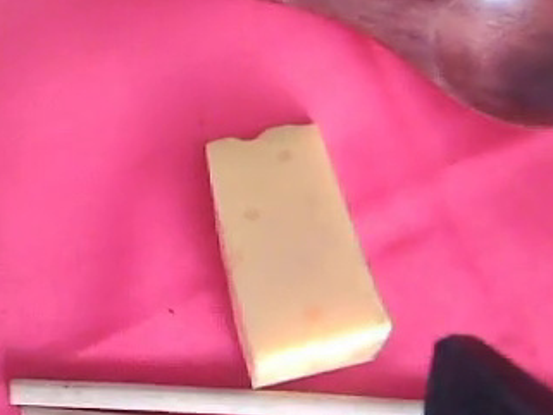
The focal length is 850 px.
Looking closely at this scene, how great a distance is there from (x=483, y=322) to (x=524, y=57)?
0.243ft

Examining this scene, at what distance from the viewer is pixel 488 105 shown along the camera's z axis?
243mm

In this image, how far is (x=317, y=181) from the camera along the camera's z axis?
0.22 metres

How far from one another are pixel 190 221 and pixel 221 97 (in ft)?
0.12

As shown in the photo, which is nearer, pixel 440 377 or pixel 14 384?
pixel 440 377

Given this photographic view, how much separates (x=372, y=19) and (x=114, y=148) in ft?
0.27

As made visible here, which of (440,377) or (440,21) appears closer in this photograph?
(440,377)

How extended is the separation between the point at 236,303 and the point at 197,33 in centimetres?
8.2

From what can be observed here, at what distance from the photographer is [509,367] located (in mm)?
111

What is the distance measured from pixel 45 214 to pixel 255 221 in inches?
2.54

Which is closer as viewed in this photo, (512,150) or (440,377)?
(440,377)

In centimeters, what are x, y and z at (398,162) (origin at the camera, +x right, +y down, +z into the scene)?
(3.4, -1.3, 24.7)

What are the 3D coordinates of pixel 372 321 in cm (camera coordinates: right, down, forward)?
(2.1, 2.6, 19.8)

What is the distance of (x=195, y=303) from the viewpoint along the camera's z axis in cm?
24.1

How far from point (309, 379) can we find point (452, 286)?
4.8cm

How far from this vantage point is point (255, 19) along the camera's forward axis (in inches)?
9.60

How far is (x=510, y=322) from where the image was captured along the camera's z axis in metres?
0.25

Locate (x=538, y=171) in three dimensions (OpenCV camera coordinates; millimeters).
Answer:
(73, -11, 250)

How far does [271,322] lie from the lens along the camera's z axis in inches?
7.88

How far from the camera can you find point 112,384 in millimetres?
236

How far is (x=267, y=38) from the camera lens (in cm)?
24.4
